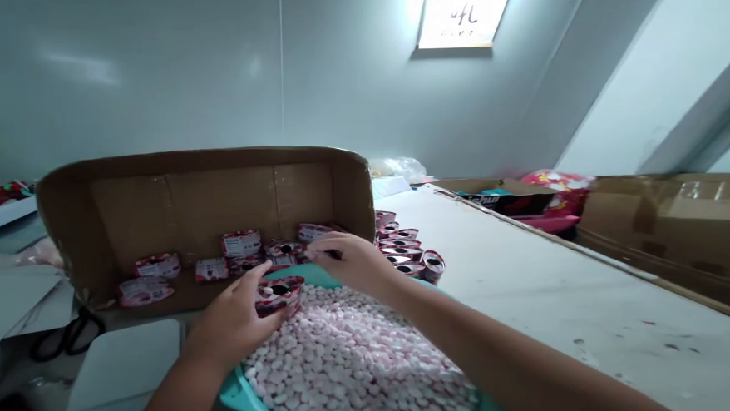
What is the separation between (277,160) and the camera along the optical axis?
57.2cm

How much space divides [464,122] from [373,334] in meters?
1.399

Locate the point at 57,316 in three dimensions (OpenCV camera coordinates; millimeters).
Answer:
(-437, 218, 252)

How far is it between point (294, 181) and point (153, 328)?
0.454 meters

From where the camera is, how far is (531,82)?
149.4 centimetres

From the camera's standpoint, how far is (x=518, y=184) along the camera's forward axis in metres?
1.759

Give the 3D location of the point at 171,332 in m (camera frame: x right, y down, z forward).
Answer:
(-0.273, 0.246, 0.303)

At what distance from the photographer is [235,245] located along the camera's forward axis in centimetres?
52.6

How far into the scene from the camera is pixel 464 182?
1.698 metres

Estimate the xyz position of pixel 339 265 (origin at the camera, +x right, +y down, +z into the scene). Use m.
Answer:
(-0.032, 0.098, 0.325)

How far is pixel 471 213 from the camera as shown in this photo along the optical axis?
3.260 feet

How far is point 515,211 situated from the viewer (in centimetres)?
147.0

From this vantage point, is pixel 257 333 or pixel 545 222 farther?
pixel 545 222

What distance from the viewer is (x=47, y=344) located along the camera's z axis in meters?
0.263

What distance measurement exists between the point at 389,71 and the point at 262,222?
103.1 centimetres

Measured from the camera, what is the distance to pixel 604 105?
1.685 m

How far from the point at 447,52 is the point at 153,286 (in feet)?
4.892

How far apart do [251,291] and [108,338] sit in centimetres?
27.4

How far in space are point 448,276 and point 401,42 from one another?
45.01 inches
